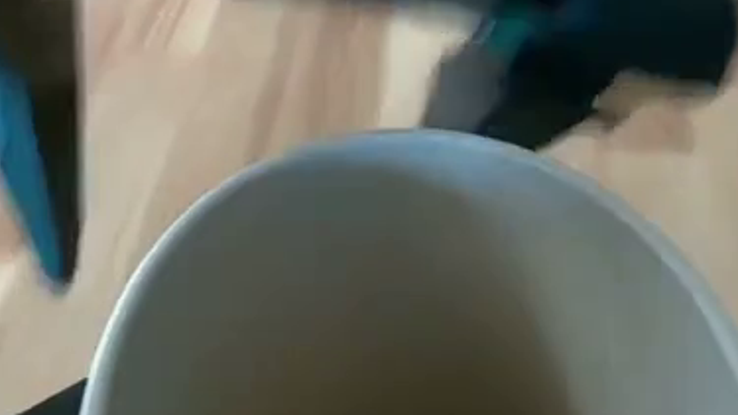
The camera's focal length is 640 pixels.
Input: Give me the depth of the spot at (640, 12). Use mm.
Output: 133 millimeters.
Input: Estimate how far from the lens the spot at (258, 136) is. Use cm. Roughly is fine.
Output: 28 centimeters.
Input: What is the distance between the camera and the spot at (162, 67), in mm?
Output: 310 millimeters.
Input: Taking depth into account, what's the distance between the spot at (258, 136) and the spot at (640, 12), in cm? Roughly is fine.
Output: 18 centimeters.
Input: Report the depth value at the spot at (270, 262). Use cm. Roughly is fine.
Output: 9 centimeters.
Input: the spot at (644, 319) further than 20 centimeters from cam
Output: No.
